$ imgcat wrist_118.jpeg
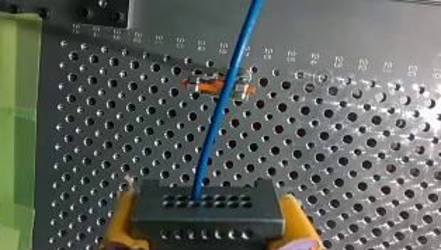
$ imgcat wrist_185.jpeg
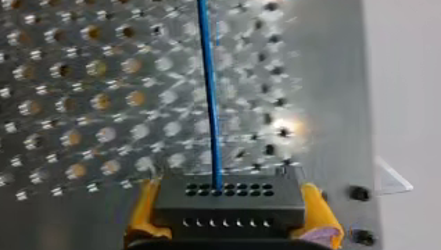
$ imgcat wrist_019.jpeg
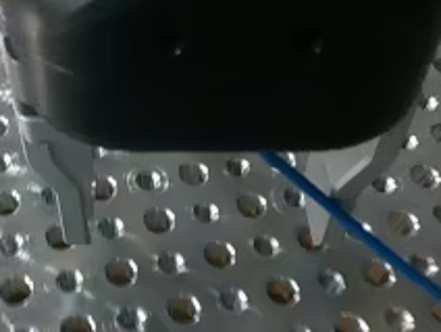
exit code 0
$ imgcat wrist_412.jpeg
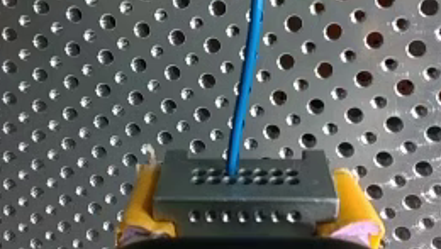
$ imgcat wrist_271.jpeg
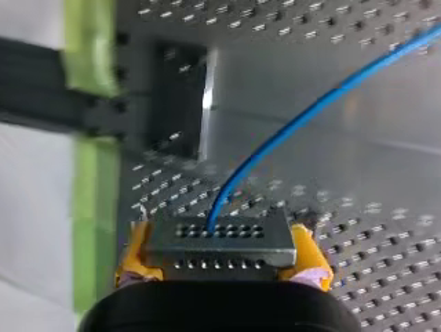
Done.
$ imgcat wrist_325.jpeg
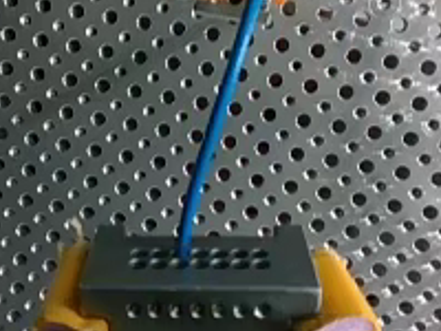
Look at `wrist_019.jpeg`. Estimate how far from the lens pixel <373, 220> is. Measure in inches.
7.6 inches

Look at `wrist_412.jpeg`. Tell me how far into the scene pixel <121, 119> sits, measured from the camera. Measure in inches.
11.8 inches

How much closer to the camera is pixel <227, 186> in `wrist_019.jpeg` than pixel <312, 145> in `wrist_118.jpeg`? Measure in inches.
7.7 inches

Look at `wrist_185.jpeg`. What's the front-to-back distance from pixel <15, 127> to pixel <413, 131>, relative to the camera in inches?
2.5 inches

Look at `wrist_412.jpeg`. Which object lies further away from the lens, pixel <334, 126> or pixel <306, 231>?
Pixel <334, 126>

